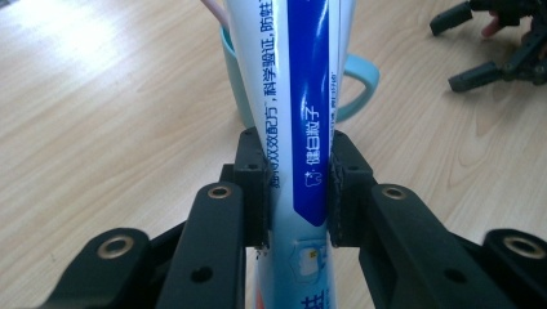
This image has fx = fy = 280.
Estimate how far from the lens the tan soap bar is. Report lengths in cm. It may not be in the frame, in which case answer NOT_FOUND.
NOT_FOUND

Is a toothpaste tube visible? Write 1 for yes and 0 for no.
1

